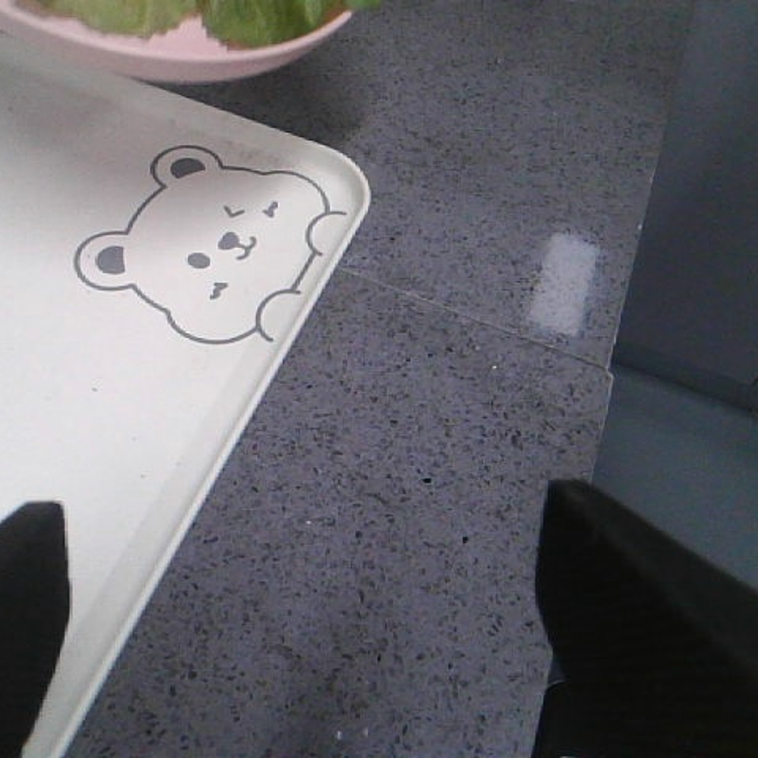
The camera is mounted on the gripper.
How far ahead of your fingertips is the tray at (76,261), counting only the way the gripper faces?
Estimated 24.2 centimetres.
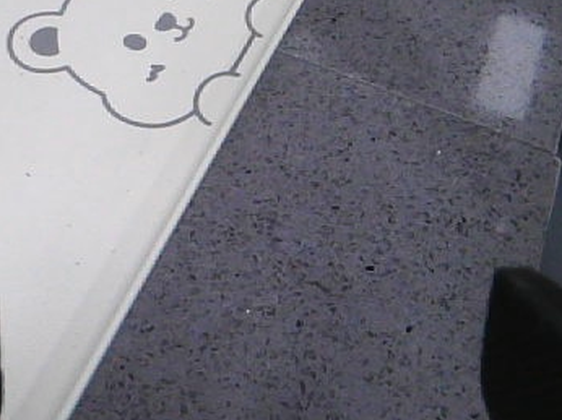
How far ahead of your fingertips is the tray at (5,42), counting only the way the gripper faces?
Estimated 24.3 centimetres.
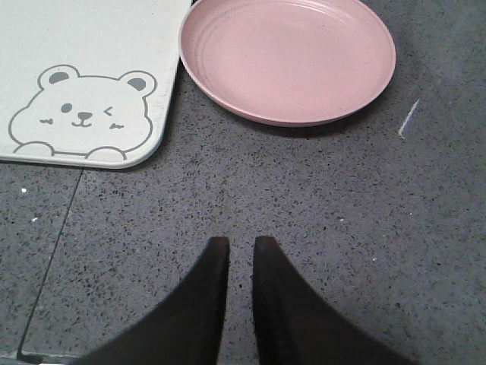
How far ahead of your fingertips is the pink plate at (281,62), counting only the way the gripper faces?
Estimated 27.6 centimetres.
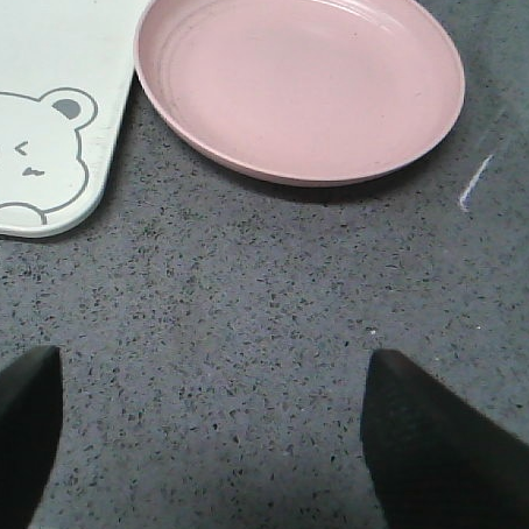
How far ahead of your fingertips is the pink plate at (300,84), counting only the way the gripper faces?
Estimated 27.7 centimetres.
